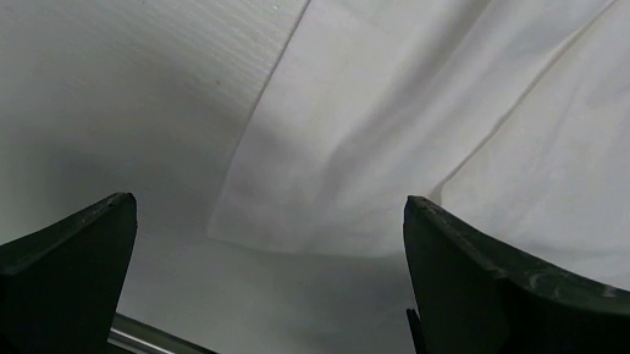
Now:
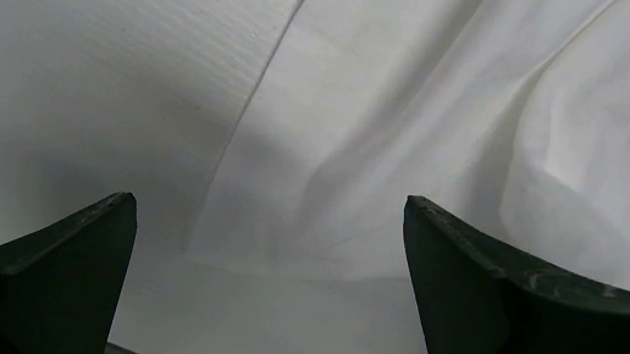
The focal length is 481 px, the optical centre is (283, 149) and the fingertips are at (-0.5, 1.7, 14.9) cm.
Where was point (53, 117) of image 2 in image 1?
[73, 95]
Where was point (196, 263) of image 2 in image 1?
[217, 239]
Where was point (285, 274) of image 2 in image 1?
[304, 251]
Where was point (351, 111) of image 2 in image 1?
[374, 85]
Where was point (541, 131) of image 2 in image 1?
[568, 105]
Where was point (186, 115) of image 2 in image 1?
[206, 90]
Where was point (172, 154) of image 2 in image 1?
[192, 131]
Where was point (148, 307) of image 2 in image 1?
[168, 285]
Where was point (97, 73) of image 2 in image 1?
[117, 48]
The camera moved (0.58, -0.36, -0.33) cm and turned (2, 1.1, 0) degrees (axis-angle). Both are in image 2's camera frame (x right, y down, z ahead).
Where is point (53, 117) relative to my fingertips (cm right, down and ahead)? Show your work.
Match in image 1: (73, 95)
Lens distortion: small
Without the rotation = (73, 95) rotated by (-2, -1.1, 0) degrees = (63, 112)
Shift in x = 63 − 53 = 10 px
Pixels from centre = 63 − 283 = -220 px
Depth = (focal length × move right − pixels from centre × move ahead) ÷ shift = (481 × 0.58 − (-220) × (-0.33)) ÷ 10 = (278.98 − 72.6) ÷ 10 = 206.38 ÷ 10 = 20.6 cm
Right of the camera ≈ -10.0 cm
Down from the camera ≈ -1.4 cm
Offset = (right, down, depth) − fingertips = (-10.0, -1.4, 20.6) − (-0.5, 1.7, 14.9) = (-9.5, -3.1, 5.7) cm
If I closed now, would that point be between the fingertips? no
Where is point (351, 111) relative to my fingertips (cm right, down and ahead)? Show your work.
Match in image 1: (374, 85)
Lens distortion: small
Without the rotation = (374, 85) rotated by (-2, -1.1, 0) degrees = (364, 102)
Shift in x = 364 − 351 = 13 px
Pixels from centre = 364 − 283 = 81 px
Depth = (focal length × move right − pixels from centre × move ahead) ÷ shift = (481 × 0.58 − 81 × (-0.33)) ÷ 13 = (278.98 − (-26.73)) ÷ 13 = 305.71 ÷ 13 = 23.5 cm
Right of the camera = (x − centre x) × depth ÷ focal length = (351 − 283) × 23.5 ÷ 481 = 3.3 cm
Down from the camera = (y − centre y) × depth ÷ focal length = (111 − 149) × 23.5 ÷ 481 = -1.9 cm
Offset = (right, down, depth) − fingertips = (3.3, -1.9, 23.5) − (-0.5, 1.7, 14.9) = (3.8, -3.6, 8.6) cm
If I closed now, would that point be between the fingertips? no
